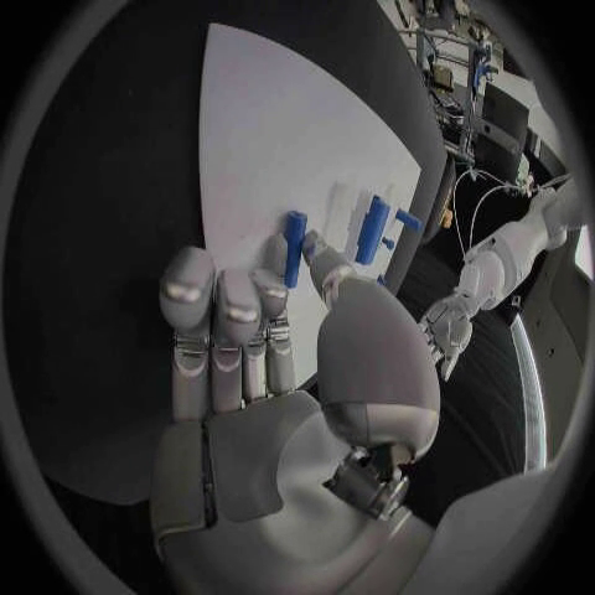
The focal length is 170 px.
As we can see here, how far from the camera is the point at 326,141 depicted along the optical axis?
11.0 centimetres

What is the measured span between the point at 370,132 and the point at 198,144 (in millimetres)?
158

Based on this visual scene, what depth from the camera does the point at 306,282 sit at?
178 millimetres

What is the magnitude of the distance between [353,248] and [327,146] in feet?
0.385

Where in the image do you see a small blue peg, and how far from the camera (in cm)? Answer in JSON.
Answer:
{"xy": [294, 246], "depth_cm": 12.8}

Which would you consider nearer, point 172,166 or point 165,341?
point 172,166

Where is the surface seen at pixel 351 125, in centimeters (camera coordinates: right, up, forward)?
(5.1, 12.2, 11.4)

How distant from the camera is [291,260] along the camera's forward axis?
135mm

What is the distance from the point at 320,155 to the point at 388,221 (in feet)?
0.591

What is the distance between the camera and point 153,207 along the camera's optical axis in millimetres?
69

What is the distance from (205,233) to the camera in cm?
9.4

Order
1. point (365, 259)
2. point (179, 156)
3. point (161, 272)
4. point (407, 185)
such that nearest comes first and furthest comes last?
point (179, 156), point (161, 272), point (365, 259), point (407, 185)

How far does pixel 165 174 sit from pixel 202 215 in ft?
0.100

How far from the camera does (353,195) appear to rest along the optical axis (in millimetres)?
159

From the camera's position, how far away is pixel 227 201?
9.3 centimetres

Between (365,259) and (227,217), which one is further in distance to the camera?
(365,259)

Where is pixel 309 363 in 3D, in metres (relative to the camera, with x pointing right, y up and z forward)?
(0.029, -0.105, 0.311)

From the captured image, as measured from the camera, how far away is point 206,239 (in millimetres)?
97
